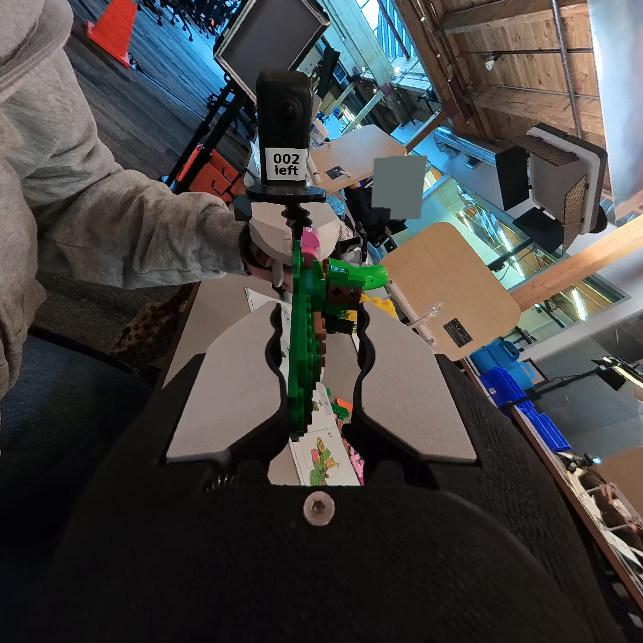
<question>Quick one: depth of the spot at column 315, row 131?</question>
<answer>119.7 centimetres, roughly.</answer>
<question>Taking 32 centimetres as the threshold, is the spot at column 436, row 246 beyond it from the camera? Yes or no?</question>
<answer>yes</answer>
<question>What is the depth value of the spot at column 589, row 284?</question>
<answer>About 367.9 centimetres from the camera.</answer>
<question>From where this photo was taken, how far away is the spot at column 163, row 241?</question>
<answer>Depth: 29.2 centimetres.</answer>
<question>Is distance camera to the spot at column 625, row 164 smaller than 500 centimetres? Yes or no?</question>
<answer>yes</answer>
